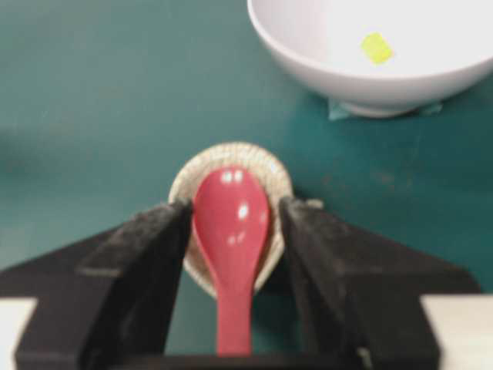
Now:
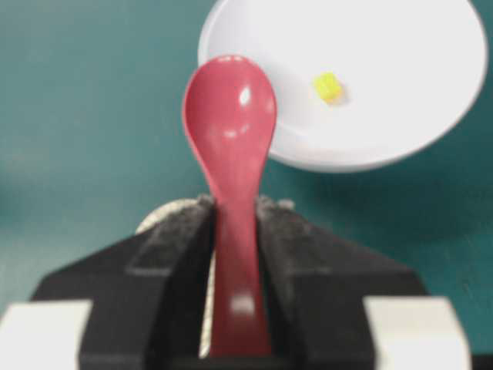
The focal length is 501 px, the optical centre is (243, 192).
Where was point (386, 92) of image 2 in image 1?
[438, 49]
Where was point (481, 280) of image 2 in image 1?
out of view
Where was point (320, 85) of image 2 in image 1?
[369, 42]
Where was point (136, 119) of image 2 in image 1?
[177, 89]
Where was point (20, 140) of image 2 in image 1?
[57, 112]
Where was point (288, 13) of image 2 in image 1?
out of view
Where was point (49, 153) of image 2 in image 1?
[86, 121]
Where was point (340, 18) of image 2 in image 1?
out of view
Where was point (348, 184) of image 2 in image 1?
[403, 137]
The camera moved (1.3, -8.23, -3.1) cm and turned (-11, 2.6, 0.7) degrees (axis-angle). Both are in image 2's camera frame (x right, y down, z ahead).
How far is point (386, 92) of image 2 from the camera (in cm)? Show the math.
Same point in image 1: (438, 49)
Lens distortion: small
Corrected for the turn = (438, 49) rotated by (11, -2.6, -0.7) degrees = (424, -61)
Shift in y = -61 - 92 = -153 px
Pixels from centre = -61 - 192 = -253 px
Depth = (focal length × move down - pixels from centre × move ahead) / shift = (501 × (-8.23) - (-253) × (-3.1)) / (-153) = (-4123.23 - 784.3) / (-153) = -4907.53 / (-153) = 32.1 cm
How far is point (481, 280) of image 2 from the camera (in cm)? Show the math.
Same point in image 1: out of view, so can't triangulate
Depth by eye ≈ 27.3 cm
